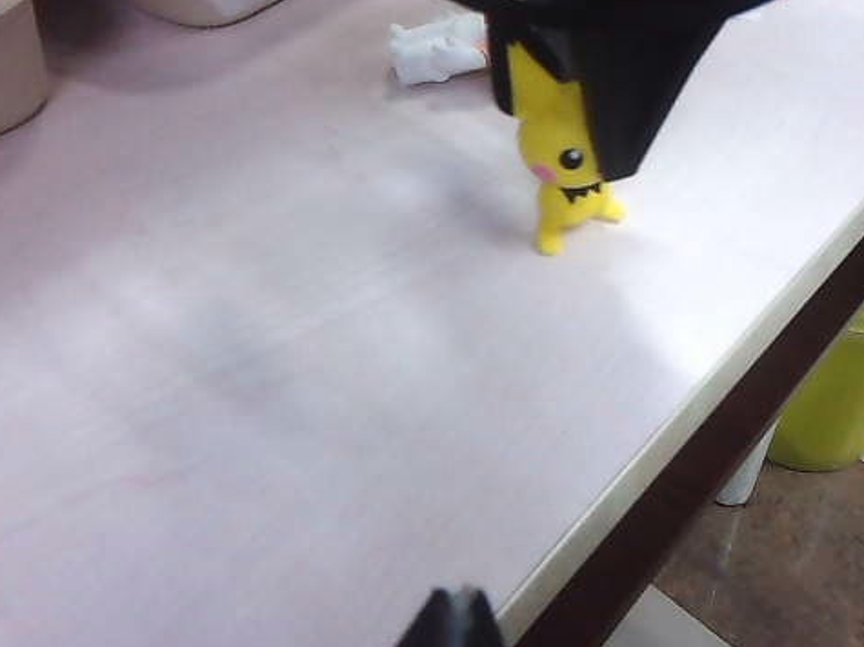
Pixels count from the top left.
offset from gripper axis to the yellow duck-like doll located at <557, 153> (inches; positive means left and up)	-0.5, +0.0
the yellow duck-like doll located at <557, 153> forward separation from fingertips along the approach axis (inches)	6.0
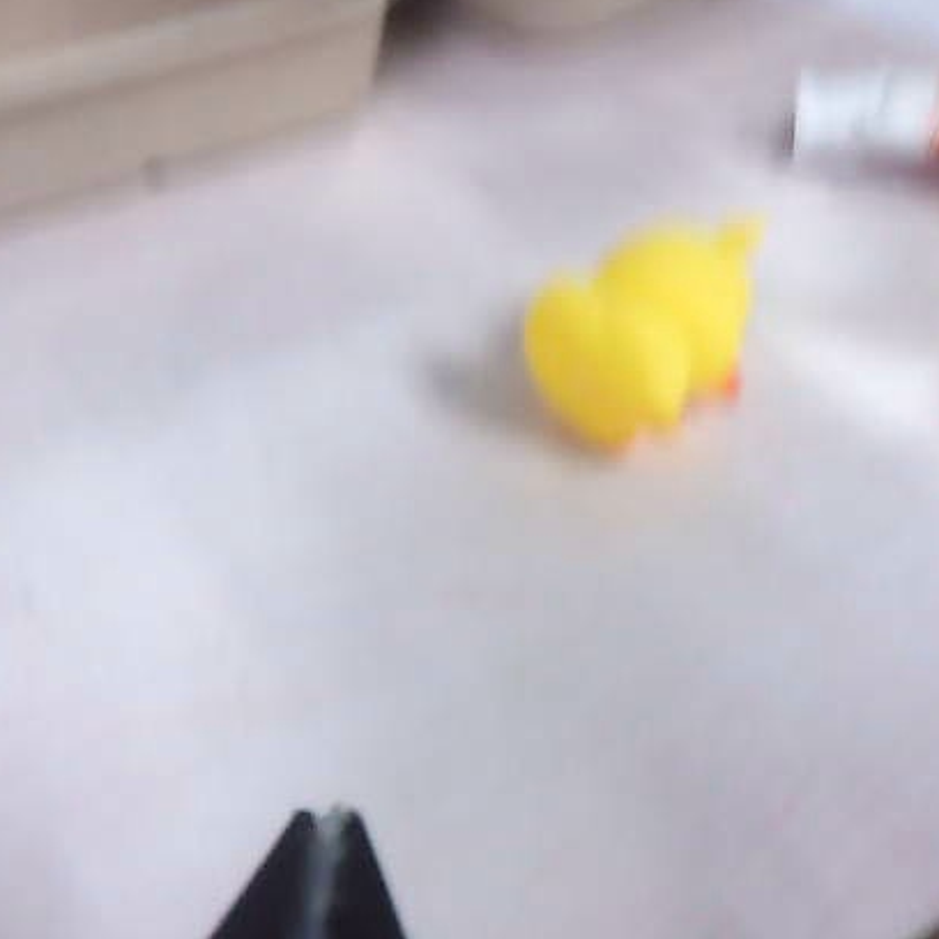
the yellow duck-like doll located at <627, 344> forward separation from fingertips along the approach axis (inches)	4.7
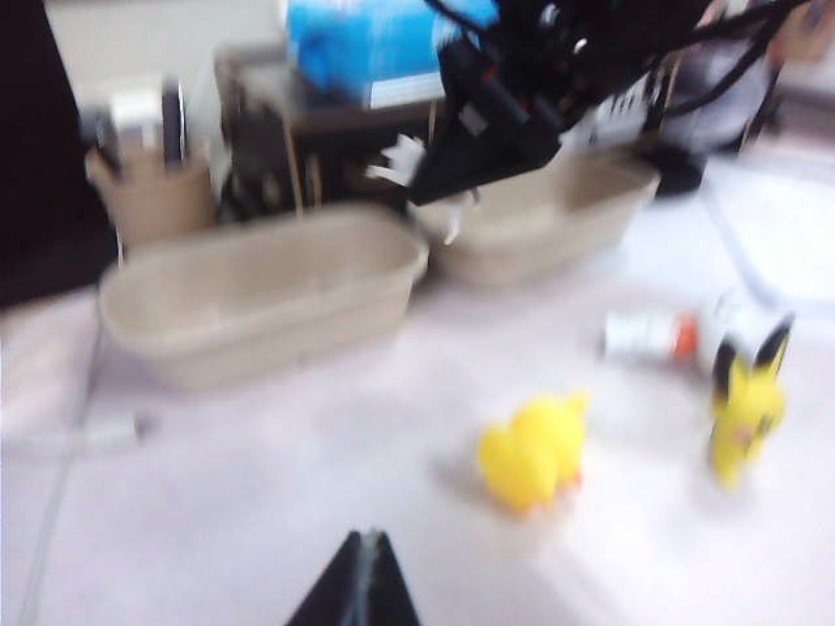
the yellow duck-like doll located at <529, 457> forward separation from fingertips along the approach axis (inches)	4.8
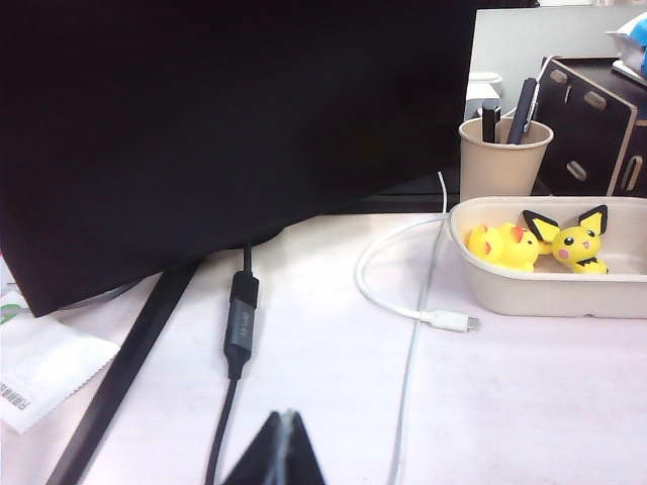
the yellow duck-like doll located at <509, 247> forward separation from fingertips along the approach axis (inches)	9.4
